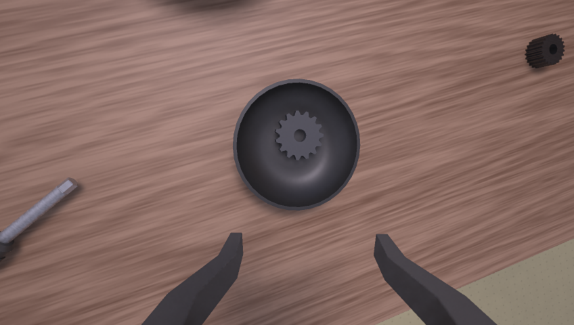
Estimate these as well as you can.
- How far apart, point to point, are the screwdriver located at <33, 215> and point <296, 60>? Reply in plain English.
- Around 245 mm.
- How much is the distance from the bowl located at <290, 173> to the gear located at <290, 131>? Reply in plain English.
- My estimate is 41 mm.
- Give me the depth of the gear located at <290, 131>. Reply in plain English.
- I'd say 255 mm.
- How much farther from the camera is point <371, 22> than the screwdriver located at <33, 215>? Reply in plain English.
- About 58 mm further away.
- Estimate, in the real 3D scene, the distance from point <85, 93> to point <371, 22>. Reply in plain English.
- Close to 260 mm.
